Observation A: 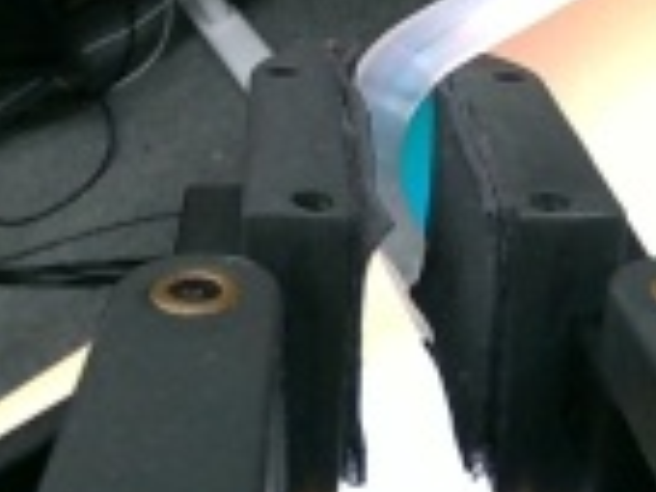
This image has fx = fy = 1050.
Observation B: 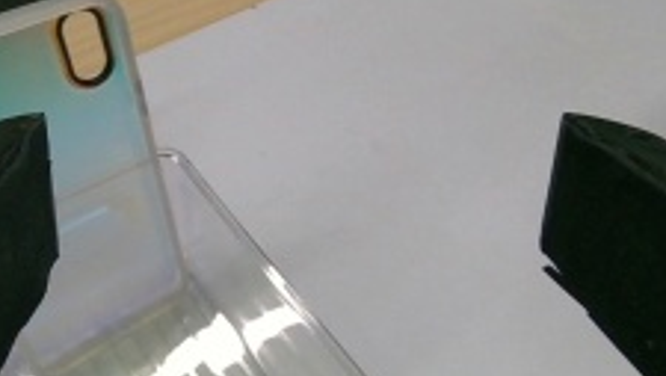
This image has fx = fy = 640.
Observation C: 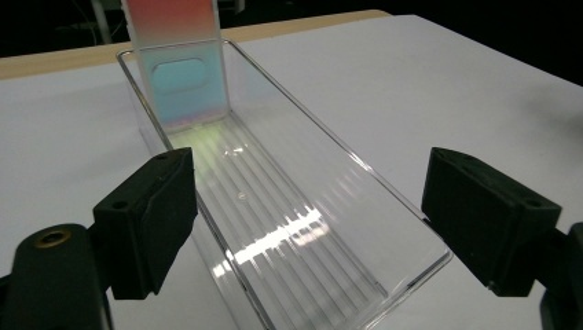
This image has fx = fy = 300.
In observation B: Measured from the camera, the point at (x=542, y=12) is four hundred seventy-one millimetres away.
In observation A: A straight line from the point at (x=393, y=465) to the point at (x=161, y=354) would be two hundred twenty-five millimetres long.
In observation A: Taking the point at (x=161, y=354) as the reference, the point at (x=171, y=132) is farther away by one thousand four hundred sixty-six millimetres.
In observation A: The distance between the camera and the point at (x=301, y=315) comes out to eighty-five millimetres.
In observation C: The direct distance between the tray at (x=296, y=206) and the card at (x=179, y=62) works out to one hundred sixty-five millimetres.
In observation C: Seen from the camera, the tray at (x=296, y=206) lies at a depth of two hundred forty-two millimetres.
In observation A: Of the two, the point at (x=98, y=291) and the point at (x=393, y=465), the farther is the point at (x=98, y=291).
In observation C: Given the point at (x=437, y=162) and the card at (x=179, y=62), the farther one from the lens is the card at (x=179, y=62).
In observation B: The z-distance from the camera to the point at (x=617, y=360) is three hundred five millimetres.
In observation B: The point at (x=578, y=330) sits three hundred twelve millimetres from the camera.
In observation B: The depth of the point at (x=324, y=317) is two hundred ninety-six millimetres.
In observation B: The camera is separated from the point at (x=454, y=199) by three hundred fifty-one millimetres.
